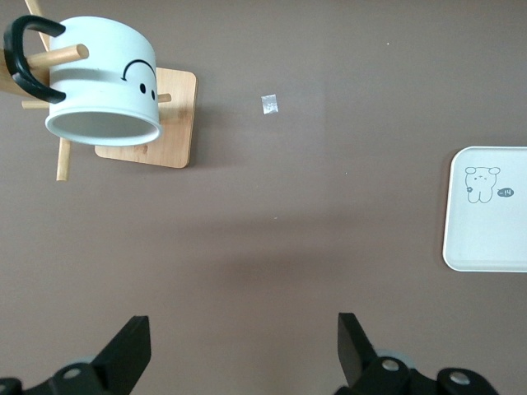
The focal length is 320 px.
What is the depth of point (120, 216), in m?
0.566
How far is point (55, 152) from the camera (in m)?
0.552
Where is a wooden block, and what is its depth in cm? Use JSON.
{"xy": [169, 151], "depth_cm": 53.8}
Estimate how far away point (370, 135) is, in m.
0.540
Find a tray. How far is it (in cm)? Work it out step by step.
Position in the image: (486, 232)
Edges: (485, 146), (485, 271)
Apparent size = 271 - 146 = 125 px
Physical size ≈ 22.0 cm
Distance from the camera = focal length · physical size / apparent size = 320 · 22.0 / 125 = 56.3 cm
